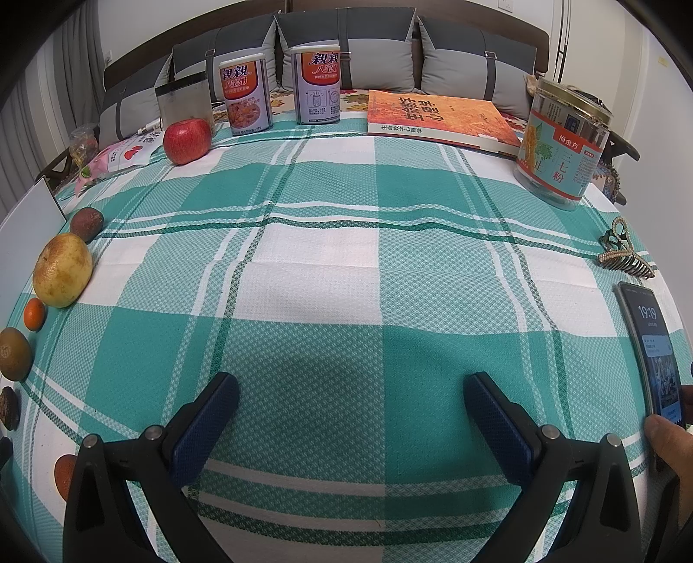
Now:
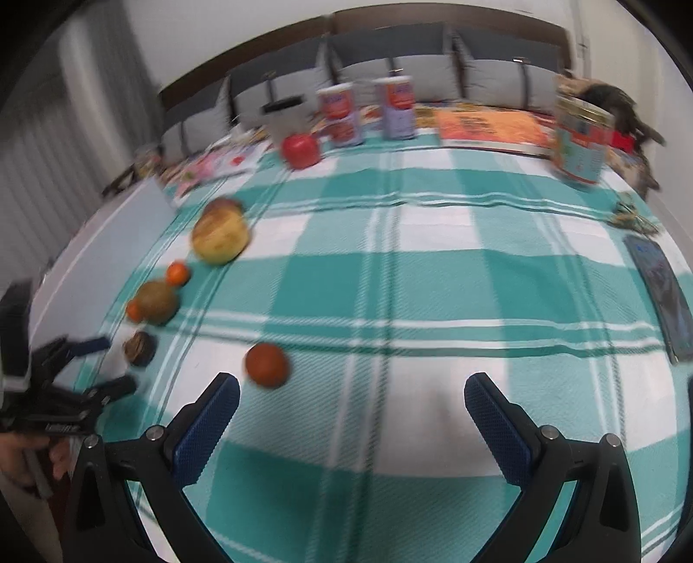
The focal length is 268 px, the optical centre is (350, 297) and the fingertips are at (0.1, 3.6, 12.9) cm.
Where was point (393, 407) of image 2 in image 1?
out of view
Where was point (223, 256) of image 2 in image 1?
[59, 301]
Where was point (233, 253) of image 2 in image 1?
[72, 295]
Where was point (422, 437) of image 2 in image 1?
out of view
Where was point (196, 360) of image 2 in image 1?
[41, 438]
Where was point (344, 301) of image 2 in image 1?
[149, 403]
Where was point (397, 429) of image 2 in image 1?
out of view
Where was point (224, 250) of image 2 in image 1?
[56, 294]
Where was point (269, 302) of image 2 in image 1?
[86, 382]
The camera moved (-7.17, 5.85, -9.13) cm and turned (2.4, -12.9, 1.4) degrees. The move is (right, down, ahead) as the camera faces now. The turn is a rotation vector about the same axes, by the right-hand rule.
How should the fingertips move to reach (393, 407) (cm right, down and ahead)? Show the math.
Same point in image 1: out of view, so can't triangulate
Depth: about 14.9 cm
Right of the camera: about 2.5 cm
Down from the camera: about 6.5 cm
Offset = (right, down, depth) - fingertips = (2.5, 6.5, 14.9) - (0.1, 3.6, 12.9) = (2.4, 2.9, 2.0) cm
Between the fingers? no
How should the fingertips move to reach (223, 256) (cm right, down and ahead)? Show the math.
Same point in image 1: (59, 301)
Lens distortion: too large to triangulate
Depth: about 25.9 cm
Right of the camera: about -13.5 cm
Down from the camera: about -4.4 cm
Offset = (right, down, depth) - fingertips = (-13.5, -4.4, 25.9) - (0.1, 3.6, 12.9) = (-13.6, -8.0, 13.0) cm
Between the fingers? no
